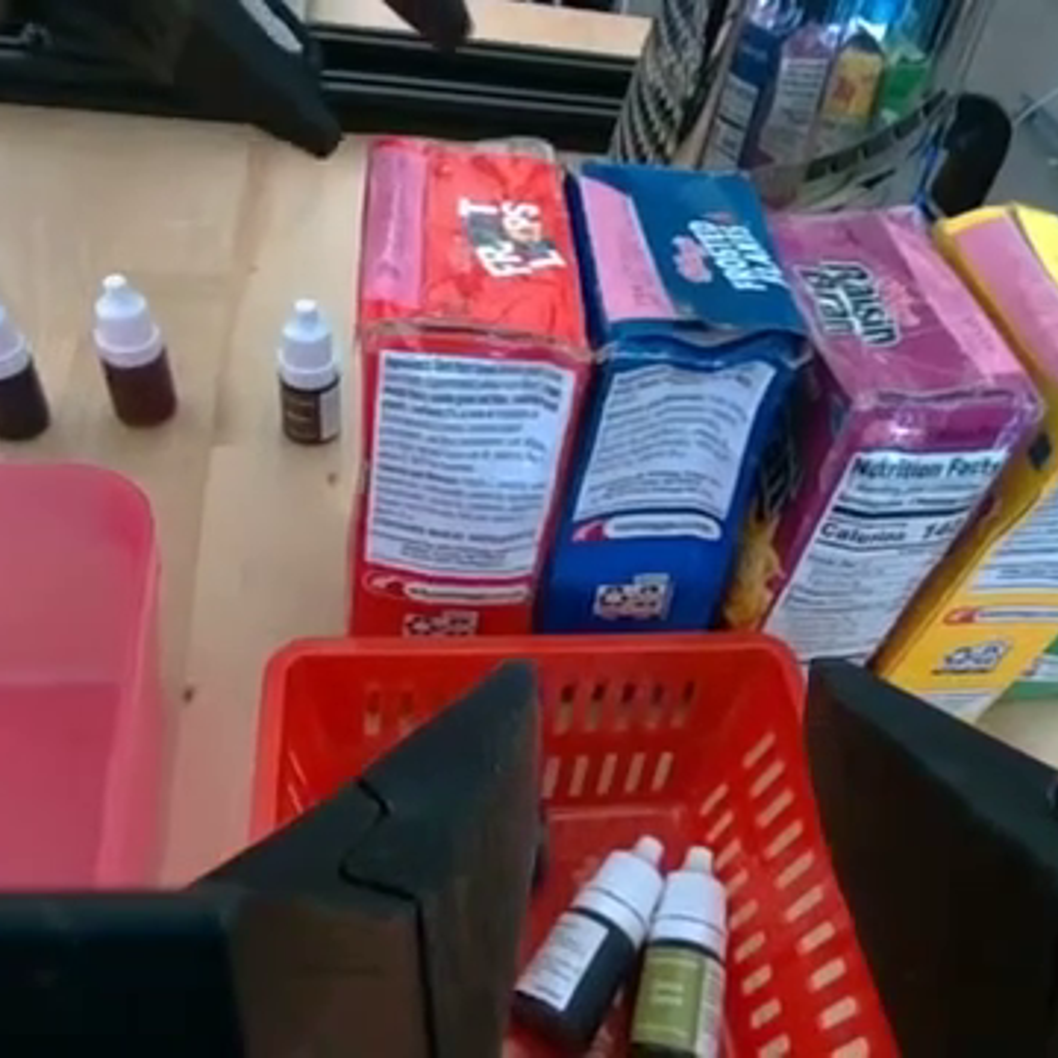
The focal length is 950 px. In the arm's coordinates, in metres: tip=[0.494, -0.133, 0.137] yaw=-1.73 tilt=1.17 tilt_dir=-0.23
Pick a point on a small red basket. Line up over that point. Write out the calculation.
Small red basket: pixel (603, 739)
Where the gripper would land: (534, 1027)
Offset right in the picture ≈ 0.012 m
Offset up in the picture ≈ 0.062 m
Picture right, in the arm's axes = (cos(yaw), sin(yaw)) = (cos(-1.73), sin(-1.73)) = (-0.159, -0.987)
Picture up, in the arm's axes = (-sin(yaw), cos(yaw)) = (0.987, -0.159)
Move = offset right · picture right + offset up · picture up = 0.012 · (-0.159, -0.987) + 0.062 · (0.987, -0.159) = (0.059, -0.022) m
Goal = tip + move = (0.494, -0.133) + (0.059, -0.022) = (0.553, -0.155) m
Length of the move = √(0.059² + (-0.022)²) = 0.063 m
Lined up already (within 0.02 m)? 0.063 ≥ 0.02, so no
